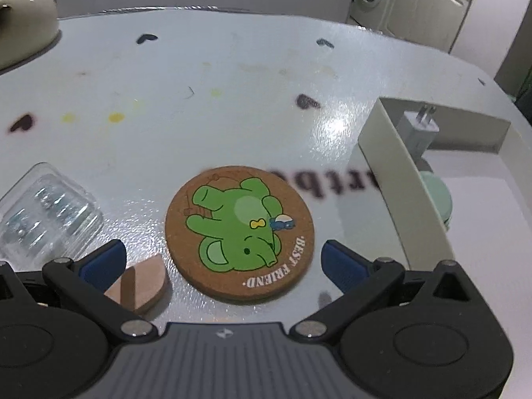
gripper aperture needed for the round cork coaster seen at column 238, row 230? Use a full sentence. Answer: From the image, the width of the round cork coaster seen at column 238, row 230 is estimated at 9.6 cm.
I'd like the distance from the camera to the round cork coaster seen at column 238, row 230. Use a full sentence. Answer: Relative to the camera, the round cork coaster seen at column 238, row 230 sits at a depth of 18.4 cm.
